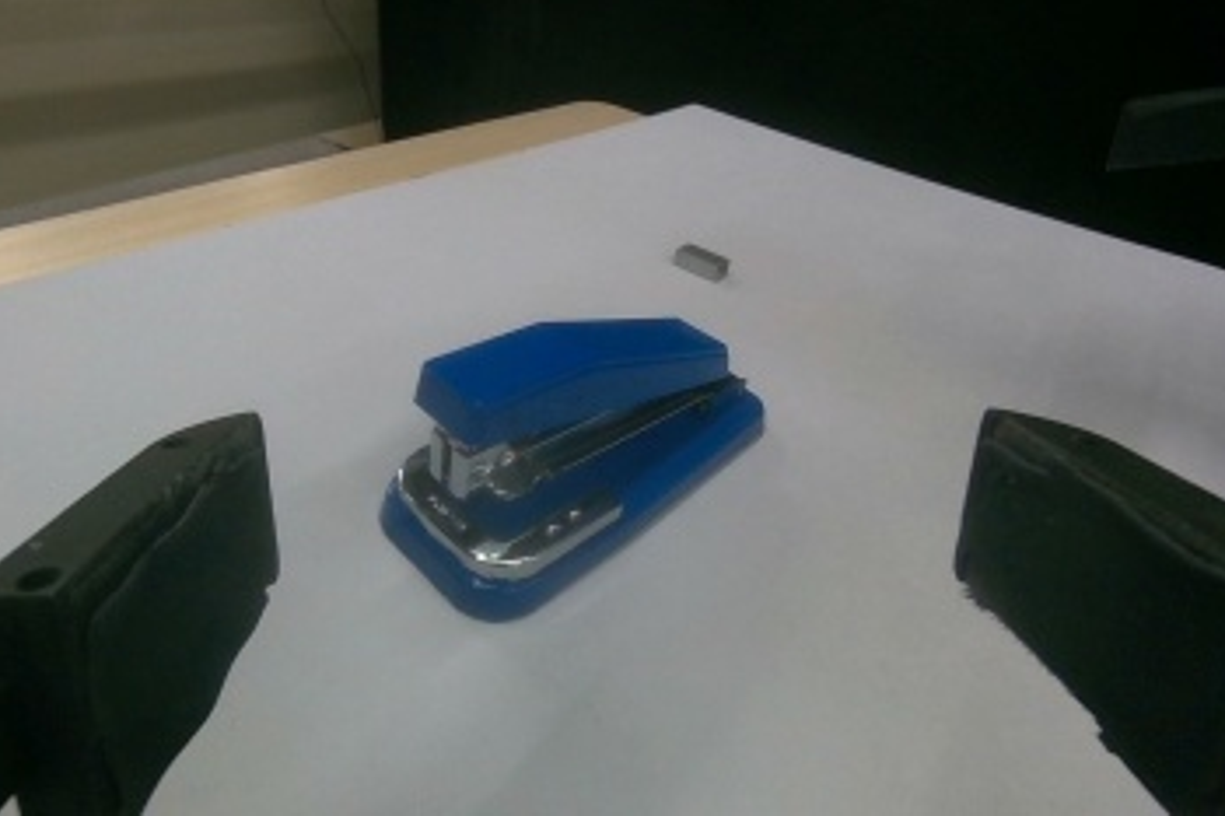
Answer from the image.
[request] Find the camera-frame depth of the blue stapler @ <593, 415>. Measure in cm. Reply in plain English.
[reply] 21 centimetres, roughly.
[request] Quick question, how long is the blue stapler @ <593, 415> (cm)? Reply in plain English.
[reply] It comes to about 11 centimetres.
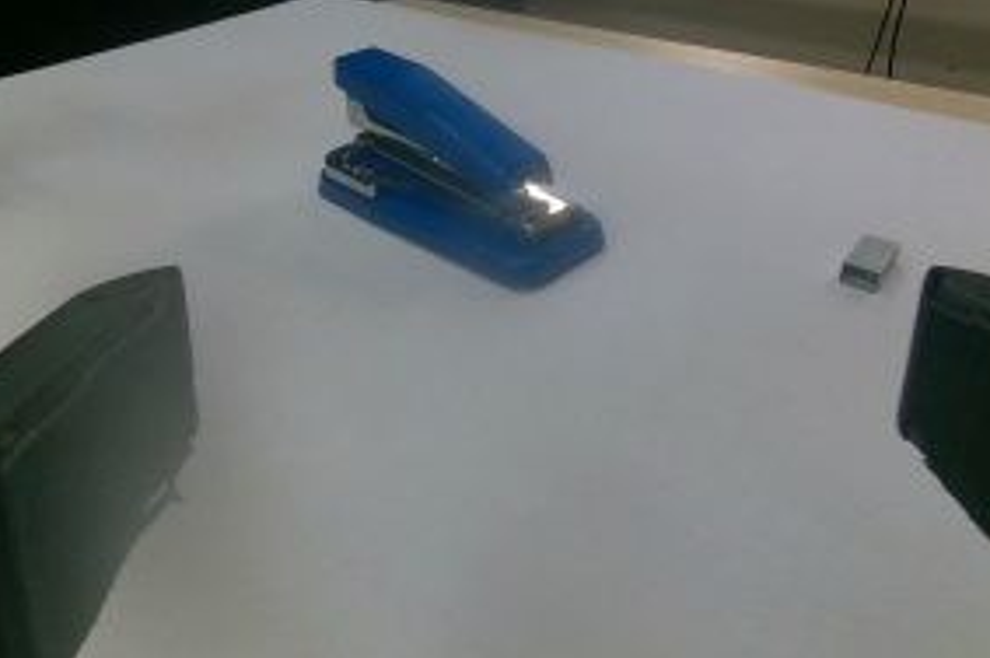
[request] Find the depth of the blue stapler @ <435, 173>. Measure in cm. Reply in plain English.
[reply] 31 centimetres, roughly.
